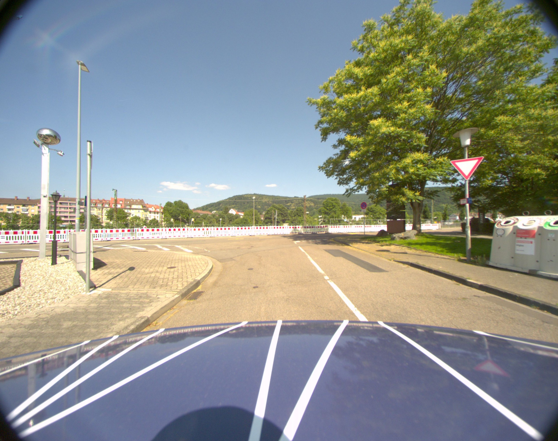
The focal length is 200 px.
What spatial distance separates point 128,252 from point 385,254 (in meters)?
13.9

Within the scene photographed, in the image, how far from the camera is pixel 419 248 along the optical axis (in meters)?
9.75

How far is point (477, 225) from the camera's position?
2190 centimetres

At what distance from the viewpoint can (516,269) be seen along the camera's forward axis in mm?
5292

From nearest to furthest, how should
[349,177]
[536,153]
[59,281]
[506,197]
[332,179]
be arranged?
[59,281]
[536,153]
[332,179]
[349,177]
[506,197]

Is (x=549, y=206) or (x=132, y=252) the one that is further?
(x=132, y=252)

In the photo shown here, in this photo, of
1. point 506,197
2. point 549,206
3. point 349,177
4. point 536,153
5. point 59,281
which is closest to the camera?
point 59,281

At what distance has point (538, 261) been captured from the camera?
16.1ft

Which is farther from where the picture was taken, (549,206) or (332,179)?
(332,179)

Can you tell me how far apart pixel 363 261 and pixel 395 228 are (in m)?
10.0

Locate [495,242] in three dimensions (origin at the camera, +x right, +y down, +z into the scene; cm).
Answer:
(639, 58, 581)

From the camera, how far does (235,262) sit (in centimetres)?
842

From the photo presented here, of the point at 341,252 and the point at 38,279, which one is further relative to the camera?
the point at 341,252

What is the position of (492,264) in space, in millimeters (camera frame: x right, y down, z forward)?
(6402, 1266, 5907)

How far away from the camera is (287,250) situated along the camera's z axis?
11.3 m

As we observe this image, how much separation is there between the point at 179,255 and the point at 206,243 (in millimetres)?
4497

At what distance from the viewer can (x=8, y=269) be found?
6.36 metres

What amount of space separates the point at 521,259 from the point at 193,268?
973 cm

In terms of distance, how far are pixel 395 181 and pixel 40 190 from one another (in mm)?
15042

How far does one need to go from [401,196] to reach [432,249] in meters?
5.16

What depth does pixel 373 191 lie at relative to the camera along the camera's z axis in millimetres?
11120

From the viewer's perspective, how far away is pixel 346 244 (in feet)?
44.0

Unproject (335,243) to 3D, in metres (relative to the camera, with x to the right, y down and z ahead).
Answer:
(4.40, 1.63, 15.61)
